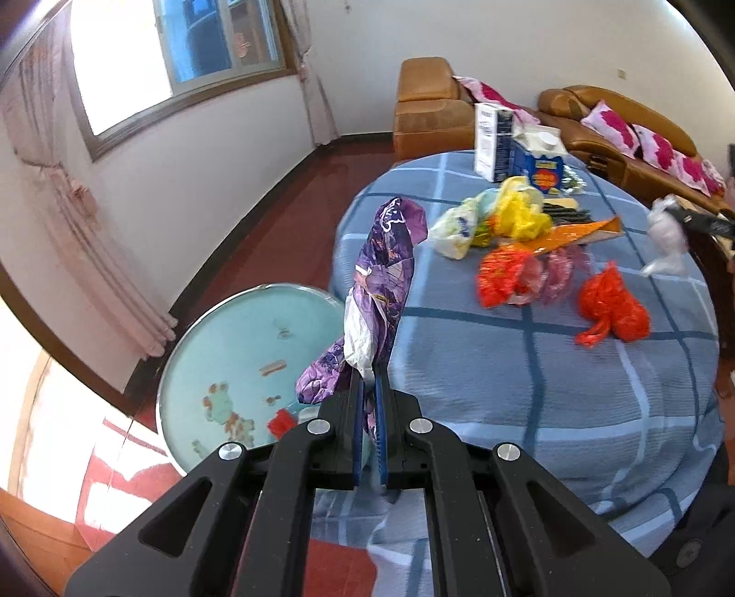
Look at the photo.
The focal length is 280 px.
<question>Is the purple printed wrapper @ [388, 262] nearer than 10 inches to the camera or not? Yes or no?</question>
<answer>Yes</answer>
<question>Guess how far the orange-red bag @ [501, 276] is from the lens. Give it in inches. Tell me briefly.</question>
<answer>That's 8.8 inches.</answer>
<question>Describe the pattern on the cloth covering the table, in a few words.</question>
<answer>blue plaid with light and dark stripes</answer>
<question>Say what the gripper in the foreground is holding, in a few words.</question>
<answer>a crumpled purple and white wrapper</answer>
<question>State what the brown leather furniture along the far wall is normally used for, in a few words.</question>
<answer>sitting on</answer>
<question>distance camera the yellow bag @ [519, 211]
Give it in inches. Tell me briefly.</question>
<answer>Roughly 8.7 inches.</answer>
